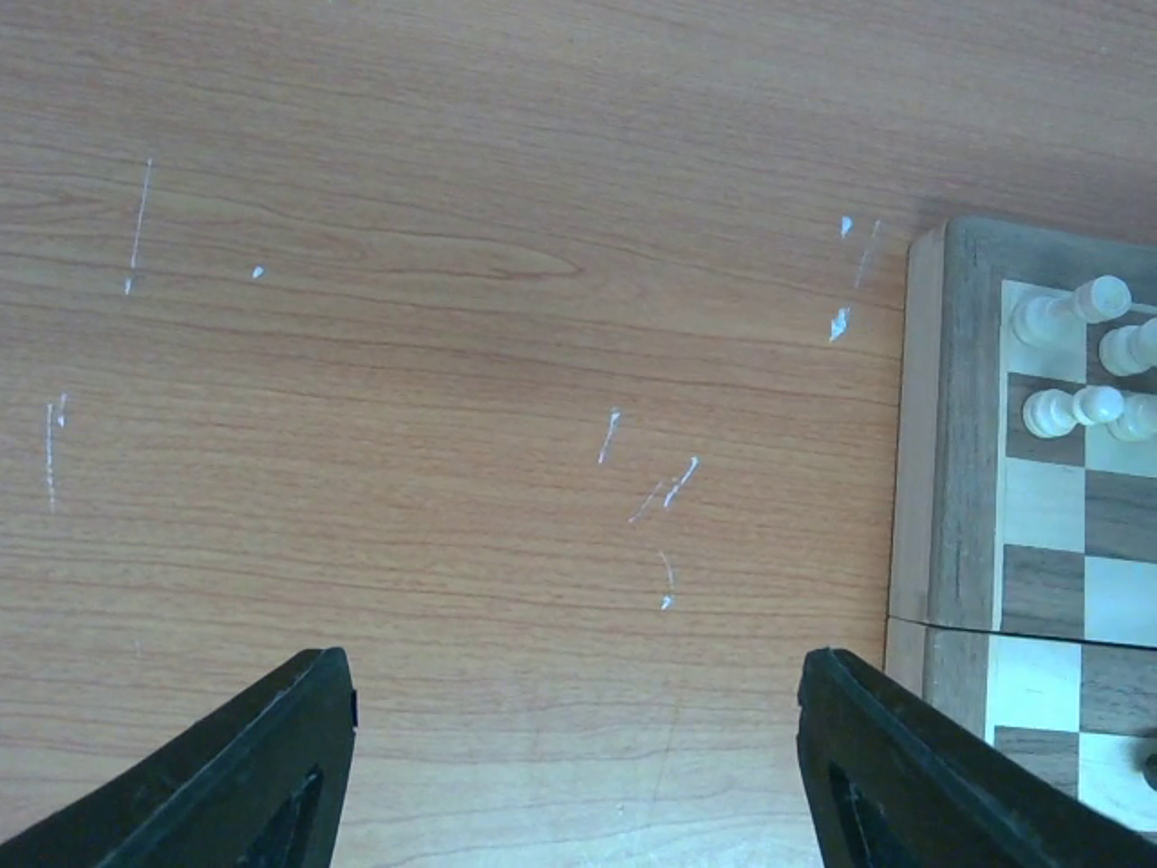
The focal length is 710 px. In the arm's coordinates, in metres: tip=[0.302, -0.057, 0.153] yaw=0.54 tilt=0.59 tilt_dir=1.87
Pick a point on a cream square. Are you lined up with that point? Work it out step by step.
Cream square: at (1042, 492)
Going straight down, the gripper lands at: (510, 599)
Error right in the picture ≈ 0.177 m
Error up in the picture ≈ 0.035 m
Picture right, in the arm's axes = (cos(yaw), sin(yaw)) = (cos(0.54), sin(0.54)) = (0.858, 0.514)
Picture up, in the arm's axes = (-sin(yaw), cos(yaw)) = (-0.514, 0.858)
Move = error right · picture right + error up · picture up = 0.177 · (0.858, 0.514) + 0.035 · (-0.514, 0.858) = (0.134, 0.121) m
Target = tip + move = (0.302, -0.057) + (0.134, 0.121) = (0.436, 0.064) m
Distance to move = √(0.134² + 0.121²) = 0.181 m
Lined up (within 0.02 m)? 0.181 ≥ 0.02, so no
